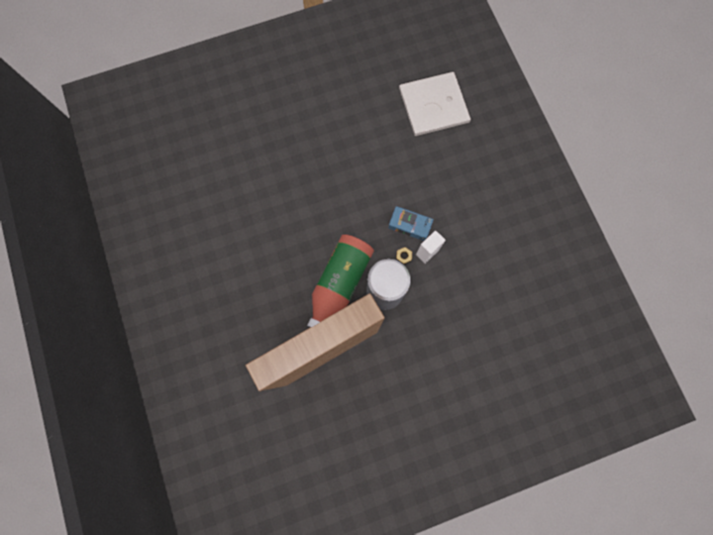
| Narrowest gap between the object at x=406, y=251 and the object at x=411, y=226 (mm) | 28 millimeters |
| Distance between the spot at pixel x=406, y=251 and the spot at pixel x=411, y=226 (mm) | 46 millimeters |
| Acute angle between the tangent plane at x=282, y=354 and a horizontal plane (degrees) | 0° |
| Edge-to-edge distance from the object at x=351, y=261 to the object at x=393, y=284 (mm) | 15 millimeters |
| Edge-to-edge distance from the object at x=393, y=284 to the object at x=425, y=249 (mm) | 58 millimeters |
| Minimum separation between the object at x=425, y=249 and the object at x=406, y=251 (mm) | 10 millimeters |
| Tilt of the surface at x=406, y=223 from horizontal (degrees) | 0° |
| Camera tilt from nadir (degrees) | 12° |
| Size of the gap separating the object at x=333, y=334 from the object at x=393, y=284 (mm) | 20 millimeters |
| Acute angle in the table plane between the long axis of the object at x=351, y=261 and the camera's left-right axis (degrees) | 64° |
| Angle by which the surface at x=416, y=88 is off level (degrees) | 0° |
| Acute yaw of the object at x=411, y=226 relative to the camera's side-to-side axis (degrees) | 20° |
